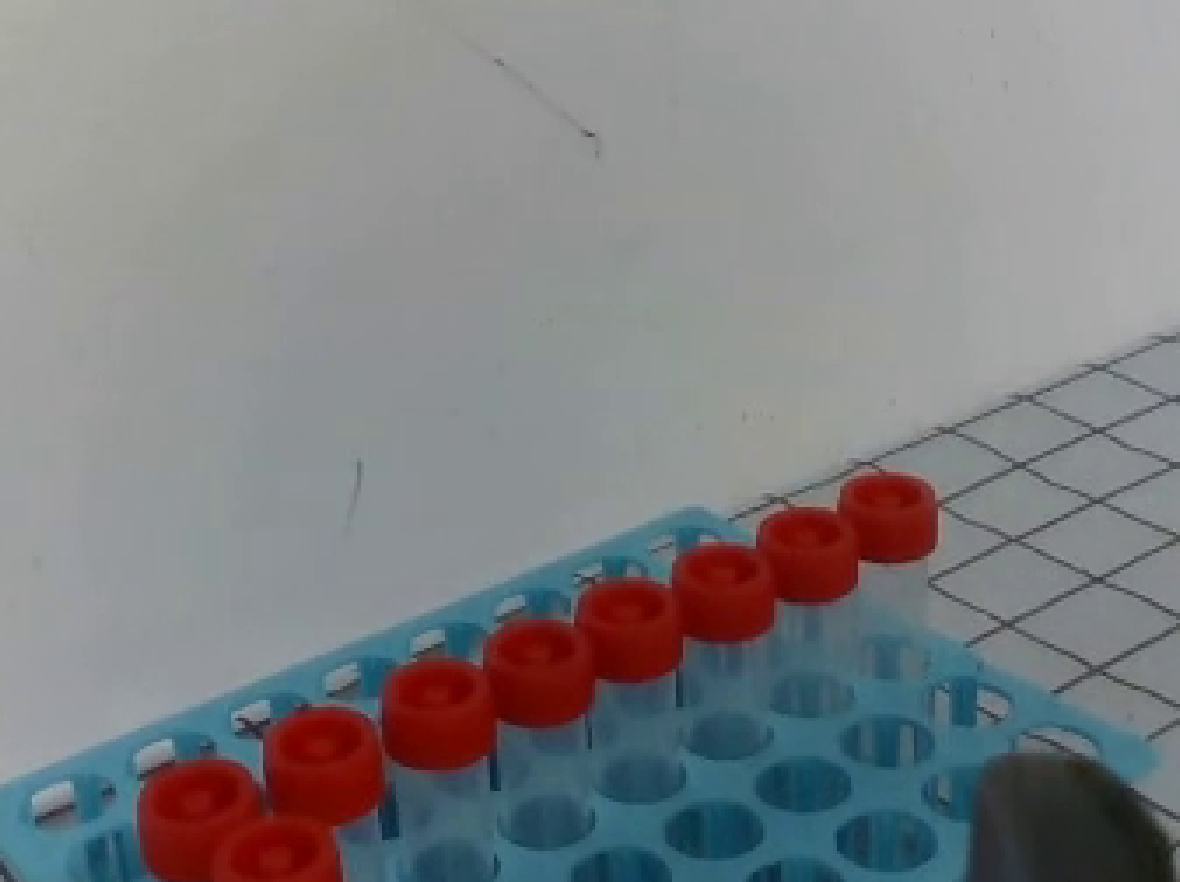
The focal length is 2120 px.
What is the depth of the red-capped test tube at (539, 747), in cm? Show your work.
Physical size ≈ 5.9 cm
Edges: (539, 617), (539, 845)
Apparent size = 845 - 617 = 228 px
Distance = focal length * physical size / apparent size = 2120 * 5.9 / 228 = 54.9 cm
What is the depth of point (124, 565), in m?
0.672
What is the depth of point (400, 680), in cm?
53.0
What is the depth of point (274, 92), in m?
0.651
